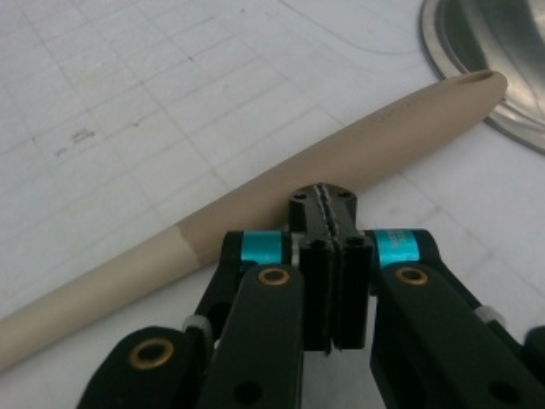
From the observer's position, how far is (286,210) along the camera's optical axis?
9.4cm

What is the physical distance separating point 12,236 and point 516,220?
15.9 centimetres

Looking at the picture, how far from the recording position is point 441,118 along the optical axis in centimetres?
11.3

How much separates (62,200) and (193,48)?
0.086m

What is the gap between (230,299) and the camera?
7.0 cm

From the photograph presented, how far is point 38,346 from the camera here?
0.326 feet

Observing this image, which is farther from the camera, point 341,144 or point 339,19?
point 339,19

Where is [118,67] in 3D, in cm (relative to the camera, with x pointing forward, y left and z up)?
(16.2, 6.7, 6.0)

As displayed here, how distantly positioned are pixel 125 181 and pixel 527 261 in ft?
0.422

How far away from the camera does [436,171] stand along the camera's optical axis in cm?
12.2

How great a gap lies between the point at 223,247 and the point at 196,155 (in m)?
0.063

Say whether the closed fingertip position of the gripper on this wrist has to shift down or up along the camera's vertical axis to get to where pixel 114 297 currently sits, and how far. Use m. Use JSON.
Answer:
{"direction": "down", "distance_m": 0.019}

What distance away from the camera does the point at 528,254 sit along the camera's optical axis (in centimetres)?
10.4

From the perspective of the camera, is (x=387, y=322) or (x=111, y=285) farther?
(x=111, y=285)

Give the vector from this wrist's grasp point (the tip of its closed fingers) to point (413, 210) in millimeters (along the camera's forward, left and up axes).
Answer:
(2, -32, 4)

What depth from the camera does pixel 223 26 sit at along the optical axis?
172 millimetres

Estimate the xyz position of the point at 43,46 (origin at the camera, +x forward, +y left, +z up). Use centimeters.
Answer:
(17.4, 10.7, 7.4)

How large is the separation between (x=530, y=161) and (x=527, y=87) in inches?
1.22

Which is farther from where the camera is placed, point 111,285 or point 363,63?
point 363,63

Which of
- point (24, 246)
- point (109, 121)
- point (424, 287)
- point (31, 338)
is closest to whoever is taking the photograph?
point (424, 287)

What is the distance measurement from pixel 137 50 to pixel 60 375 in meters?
0.134

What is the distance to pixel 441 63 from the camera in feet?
0.478

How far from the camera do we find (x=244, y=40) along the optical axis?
166mm

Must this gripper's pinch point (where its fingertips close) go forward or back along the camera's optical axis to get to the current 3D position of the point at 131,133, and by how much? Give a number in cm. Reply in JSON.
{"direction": "forward", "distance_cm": 2.9}

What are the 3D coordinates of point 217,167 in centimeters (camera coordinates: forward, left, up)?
(12.9, 1.9, 1.3)

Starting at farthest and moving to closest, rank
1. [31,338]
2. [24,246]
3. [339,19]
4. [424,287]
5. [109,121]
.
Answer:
1. [339,19]
2. [109,121]
3. [24,246]
4. [31,338]
5. [424,287]

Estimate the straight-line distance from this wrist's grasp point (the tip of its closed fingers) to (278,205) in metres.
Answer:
0.022
